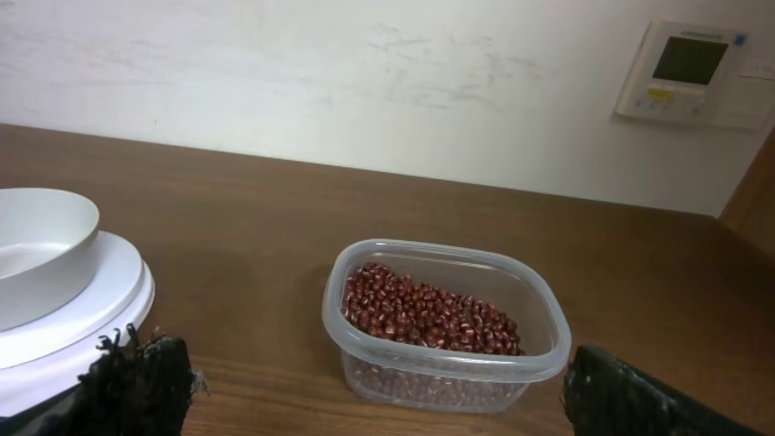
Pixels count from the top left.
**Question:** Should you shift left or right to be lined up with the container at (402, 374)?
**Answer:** right

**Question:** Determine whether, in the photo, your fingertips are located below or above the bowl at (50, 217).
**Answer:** below

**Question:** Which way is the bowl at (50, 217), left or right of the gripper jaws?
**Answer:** left

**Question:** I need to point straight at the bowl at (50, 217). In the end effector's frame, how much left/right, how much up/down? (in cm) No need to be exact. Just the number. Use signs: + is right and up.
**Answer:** -26, -5

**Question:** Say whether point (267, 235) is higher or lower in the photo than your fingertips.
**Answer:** higher

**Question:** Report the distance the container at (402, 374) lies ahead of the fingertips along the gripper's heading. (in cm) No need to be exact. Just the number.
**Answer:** 11

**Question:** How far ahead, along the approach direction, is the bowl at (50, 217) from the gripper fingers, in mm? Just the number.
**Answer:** 199

